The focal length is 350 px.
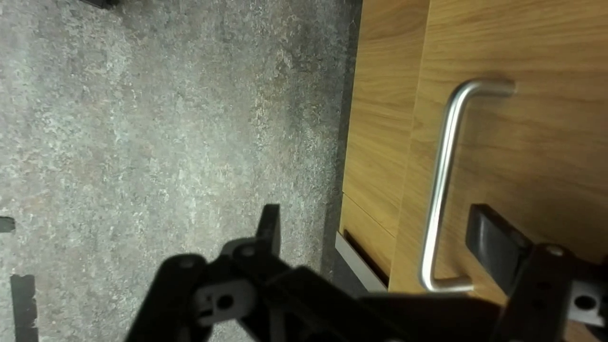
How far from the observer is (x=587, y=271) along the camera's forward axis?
0.365 ft

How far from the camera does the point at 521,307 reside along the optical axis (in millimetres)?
82

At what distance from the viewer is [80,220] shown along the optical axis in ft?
2.708

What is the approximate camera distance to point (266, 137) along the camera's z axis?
88.3 cm

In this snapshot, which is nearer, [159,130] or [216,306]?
[216,306]

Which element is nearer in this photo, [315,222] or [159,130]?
[159,130]

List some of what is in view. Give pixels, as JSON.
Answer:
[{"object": "handle", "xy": [443, 180]}]

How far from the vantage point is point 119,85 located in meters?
0.769

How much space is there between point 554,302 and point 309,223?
90.5 cm

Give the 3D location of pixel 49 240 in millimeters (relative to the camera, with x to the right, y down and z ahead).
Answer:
(-602, 161, 820)

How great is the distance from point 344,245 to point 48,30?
2.536 ft

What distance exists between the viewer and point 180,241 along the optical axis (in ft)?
2.953

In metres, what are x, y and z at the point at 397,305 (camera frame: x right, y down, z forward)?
(0.024, 0.036, 0.092)

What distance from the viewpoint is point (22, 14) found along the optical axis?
69.0 centimetres

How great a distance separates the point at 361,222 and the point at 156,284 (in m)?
0.708

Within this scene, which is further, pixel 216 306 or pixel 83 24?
pixel 83 24

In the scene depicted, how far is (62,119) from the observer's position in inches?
29.92

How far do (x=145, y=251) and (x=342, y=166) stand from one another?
557 mm
